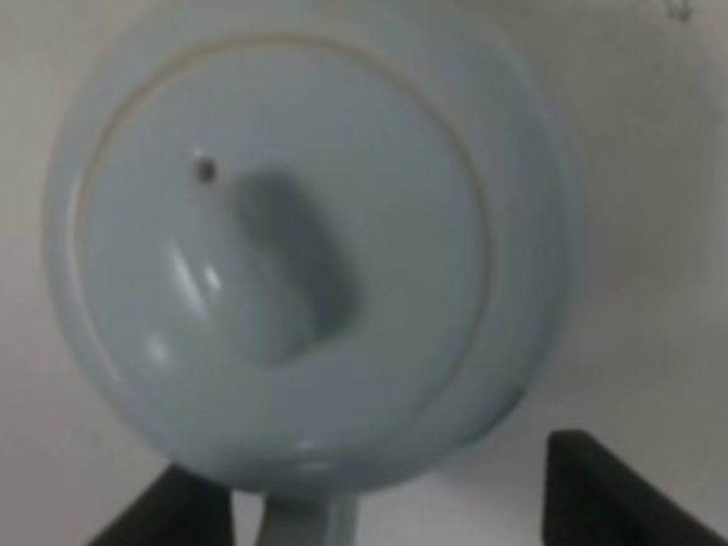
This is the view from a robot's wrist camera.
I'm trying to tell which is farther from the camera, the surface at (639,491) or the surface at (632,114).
The surface at (632,114).
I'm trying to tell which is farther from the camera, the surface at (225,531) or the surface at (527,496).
The surface at (527,496).
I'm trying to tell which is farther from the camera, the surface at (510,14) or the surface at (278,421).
The surface at (510,14).
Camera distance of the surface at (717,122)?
14.0 cm.
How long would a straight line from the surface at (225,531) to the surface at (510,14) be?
10.5 cm.
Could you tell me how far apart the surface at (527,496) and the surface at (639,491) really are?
5.6 cm.
